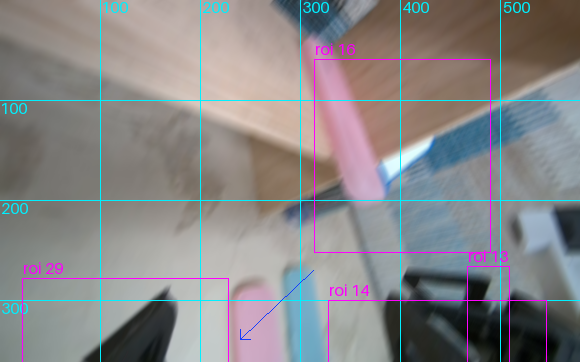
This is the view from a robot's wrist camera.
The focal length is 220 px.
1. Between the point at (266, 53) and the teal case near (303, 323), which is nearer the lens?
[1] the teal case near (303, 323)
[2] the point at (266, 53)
[2]
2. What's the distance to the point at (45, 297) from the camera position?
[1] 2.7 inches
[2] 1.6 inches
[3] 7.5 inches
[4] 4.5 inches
[3]
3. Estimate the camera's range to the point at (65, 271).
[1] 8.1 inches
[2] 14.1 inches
[1]
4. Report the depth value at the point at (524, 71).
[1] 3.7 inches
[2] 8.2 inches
[2]
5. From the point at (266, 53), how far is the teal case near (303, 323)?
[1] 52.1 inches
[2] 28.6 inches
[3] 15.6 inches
[3]
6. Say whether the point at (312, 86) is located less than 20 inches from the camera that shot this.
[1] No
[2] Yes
[2]
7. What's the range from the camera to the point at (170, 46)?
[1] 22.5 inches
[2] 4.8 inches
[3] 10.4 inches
[2]
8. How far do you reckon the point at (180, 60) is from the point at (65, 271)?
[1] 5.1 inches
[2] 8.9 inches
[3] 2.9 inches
[2]
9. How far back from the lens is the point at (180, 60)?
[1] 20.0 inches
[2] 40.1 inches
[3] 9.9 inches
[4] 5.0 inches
[4]
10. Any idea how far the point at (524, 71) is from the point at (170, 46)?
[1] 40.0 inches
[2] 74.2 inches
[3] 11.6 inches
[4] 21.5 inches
[3]
